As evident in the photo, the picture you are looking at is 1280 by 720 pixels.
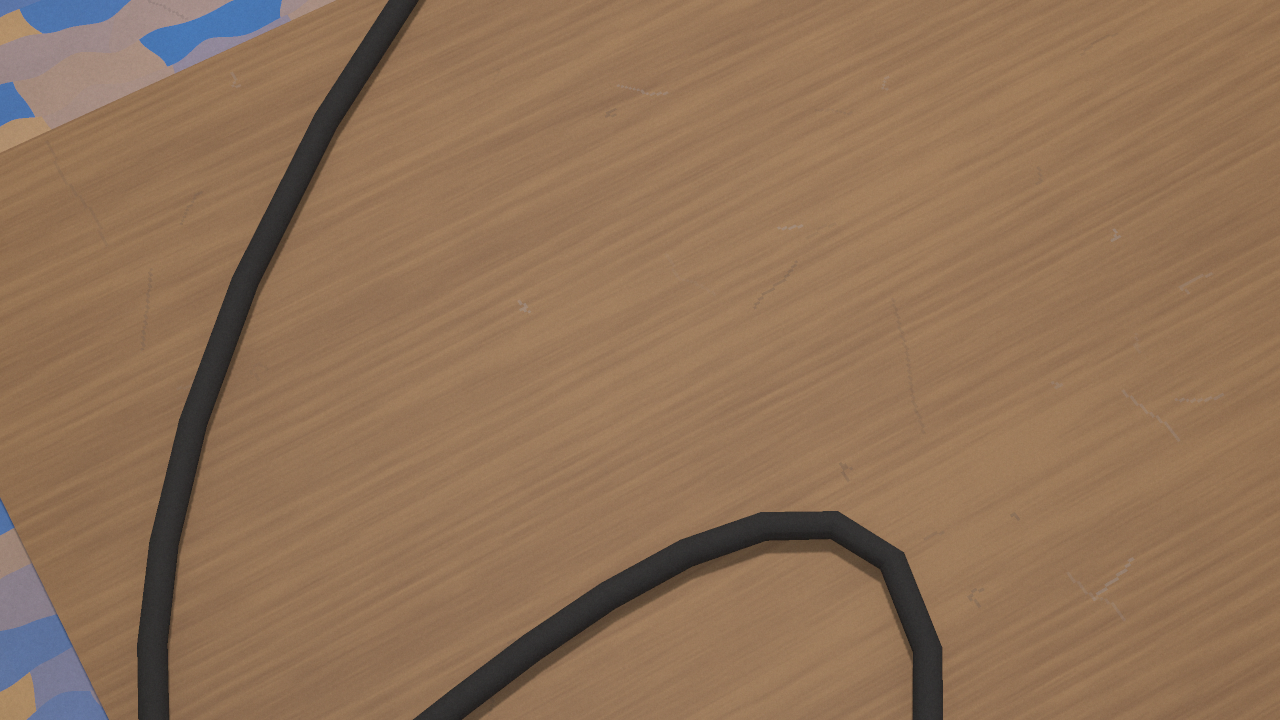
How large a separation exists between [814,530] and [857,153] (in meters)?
0.080

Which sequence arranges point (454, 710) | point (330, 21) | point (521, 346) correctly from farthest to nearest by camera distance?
1. point (330, 21)
2. point (521, 346)
3. point (454, 710)

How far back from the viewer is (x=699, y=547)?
0.378 m

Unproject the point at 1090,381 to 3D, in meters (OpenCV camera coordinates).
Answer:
(0.080, 0.004, 0.398)

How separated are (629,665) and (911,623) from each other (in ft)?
0.156

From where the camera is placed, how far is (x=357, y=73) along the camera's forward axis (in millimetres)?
423

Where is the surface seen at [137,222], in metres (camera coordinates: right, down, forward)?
(-0.093, -0.025, 0.413)

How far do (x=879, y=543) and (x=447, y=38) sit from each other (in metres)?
0.133

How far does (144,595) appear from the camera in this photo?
37.5 centimetres

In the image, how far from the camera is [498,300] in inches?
15.97

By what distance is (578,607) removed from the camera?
37.3 centimetres

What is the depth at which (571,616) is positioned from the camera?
0.372 meters

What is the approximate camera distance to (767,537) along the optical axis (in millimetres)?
381

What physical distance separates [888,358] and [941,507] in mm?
30

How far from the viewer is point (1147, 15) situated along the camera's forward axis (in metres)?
0.435

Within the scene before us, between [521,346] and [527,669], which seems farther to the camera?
[521,346]

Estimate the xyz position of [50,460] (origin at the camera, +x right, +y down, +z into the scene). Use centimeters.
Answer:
(-10.3, 1.8, 39.1)

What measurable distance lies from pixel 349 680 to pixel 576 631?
39 mm

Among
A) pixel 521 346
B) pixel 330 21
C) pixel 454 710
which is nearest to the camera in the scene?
pixel 454 710

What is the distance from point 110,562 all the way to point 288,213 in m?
0.072

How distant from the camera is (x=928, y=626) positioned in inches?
14.64

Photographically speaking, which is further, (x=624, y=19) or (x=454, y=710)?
(x=624, y=19)

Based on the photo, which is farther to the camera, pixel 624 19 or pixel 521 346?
pixel 624 19
